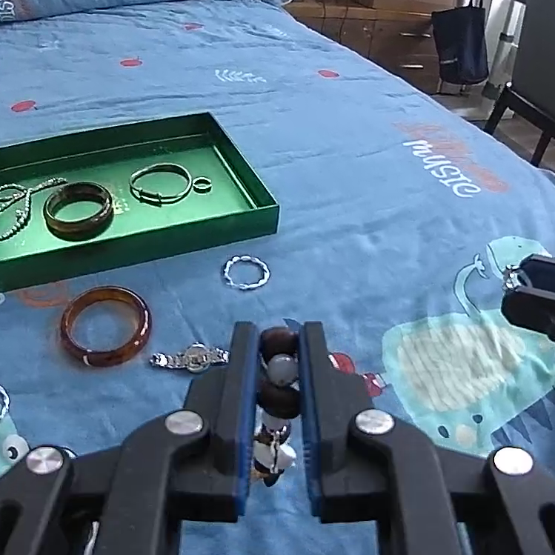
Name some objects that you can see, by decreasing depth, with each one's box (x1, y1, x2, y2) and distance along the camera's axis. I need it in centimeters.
1. wooden drawer cabinet: [370, 21, 439, 93], 193.4 cm
2. brown bangle: [43, 182, 114, 241], 41.9 cm
3. brown bangle: [59, 286, 150, 368], 34.5 cm
4. silver wristwatch: [150, 342, 229, 373], 32.6 cm

